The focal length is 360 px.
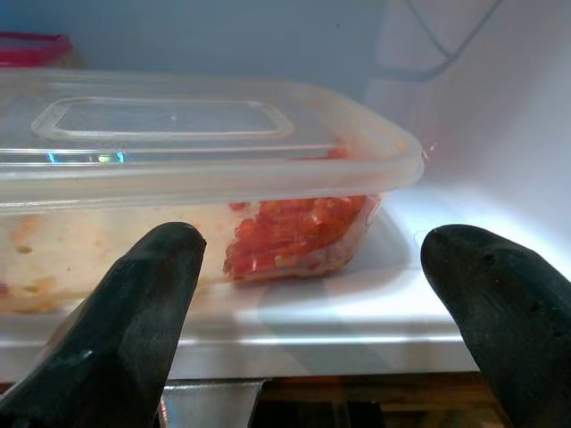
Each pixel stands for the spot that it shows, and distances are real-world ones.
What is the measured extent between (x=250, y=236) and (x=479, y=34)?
0.752ft

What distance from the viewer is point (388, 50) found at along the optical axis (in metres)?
0.273

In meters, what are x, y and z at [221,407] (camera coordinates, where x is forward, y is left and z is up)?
(0.129, 0.024, -0.072)

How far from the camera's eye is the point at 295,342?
129 millimetres

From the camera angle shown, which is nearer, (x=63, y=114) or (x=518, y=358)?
(x=518, y=358)

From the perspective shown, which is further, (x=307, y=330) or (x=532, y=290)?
(x=307, y=330)

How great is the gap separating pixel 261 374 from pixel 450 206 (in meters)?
0.156

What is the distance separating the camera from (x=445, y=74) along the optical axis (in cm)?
27.4

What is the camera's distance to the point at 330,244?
144mm

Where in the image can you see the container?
[205,179]

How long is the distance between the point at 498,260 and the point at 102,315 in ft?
0.248

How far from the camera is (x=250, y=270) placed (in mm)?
142

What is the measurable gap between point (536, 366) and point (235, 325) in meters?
0.091

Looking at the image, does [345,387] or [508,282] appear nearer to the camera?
[508,282]

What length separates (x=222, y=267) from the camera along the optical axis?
0.141m

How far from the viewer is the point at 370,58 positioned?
0.275 m

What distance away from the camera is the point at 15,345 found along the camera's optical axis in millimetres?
115

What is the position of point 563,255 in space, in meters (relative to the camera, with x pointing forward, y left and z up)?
(0.175, -0.136, -0.022)
